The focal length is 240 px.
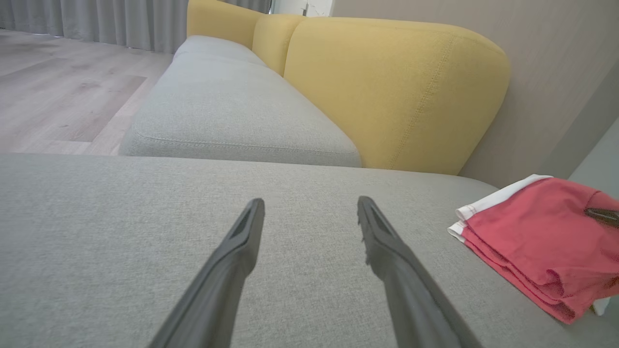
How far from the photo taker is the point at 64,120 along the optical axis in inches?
40.50

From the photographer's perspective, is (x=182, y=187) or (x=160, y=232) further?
(x=182, y=187)

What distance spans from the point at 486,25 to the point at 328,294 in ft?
3.037

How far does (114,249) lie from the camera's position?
0.594ft

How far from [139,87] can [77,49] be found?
51.96 inches

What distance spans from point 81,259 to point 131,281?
0.146 ft

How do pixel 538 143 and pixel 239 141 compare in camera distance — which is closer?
pixel 239 141

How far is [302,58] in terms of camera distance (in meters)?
1.174

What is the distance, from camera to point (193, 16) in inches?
86.17

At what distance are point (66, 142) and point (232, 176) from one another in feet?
3.444

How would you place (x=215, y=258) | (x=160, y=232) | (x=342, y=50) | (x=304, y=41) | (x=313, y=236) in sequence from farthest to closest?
(x=304, y=41), (x=342, y=50), (x=313, y=236), (x=160, y=232), (x=215, y=258)

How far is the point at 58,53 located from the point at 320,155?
9.076 feet

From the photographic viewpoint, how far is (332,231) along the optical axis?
25.5 centimetres

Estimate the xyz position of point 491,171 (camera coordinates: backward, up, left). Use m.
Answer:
(-0.678, 0.039, -0.534)

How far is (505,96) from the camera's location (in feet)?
2.119

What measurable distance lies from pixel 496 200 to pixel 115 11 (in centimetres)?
386.3

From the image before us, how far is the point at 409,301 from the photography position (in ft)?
0.201

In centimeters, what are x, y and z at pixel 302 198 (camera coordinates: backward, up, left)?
(-29.9, -1.7, 0.9)

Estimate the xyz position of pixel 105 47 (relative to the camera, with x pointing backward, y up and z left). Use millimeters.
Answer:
(-2464, 1509, 2226)

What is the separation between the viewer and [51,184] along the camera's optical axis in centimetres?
22.7

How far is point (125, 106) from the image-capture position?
4.300 feet

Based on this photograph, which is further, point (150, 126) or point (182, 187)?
point (150, 126)

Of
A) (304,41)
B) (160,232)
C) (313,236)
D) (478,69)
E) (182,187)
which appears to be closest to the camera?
(160,232)
